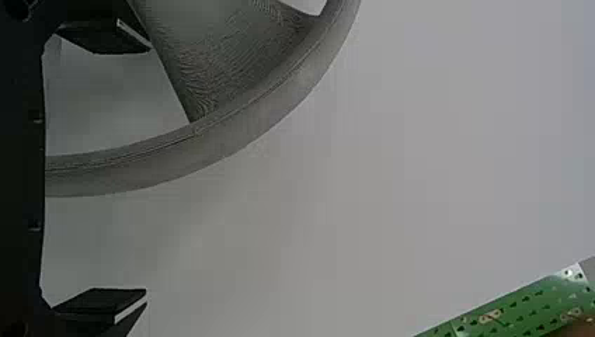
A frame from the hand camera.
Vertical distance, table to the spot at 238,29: 89 millimetres
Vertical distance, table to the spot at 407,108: 0 millimetres
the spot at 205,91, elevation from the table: 89 millimetres
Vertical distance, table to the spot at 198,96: 89 millimetres
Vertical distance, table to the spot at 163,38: 90 millimetres
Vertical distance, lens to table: 218 millimetres
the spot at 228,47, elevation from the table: 89 millimetres
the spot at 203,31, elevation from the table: 89 millimetres
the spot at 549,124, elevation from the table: 0 millimetres
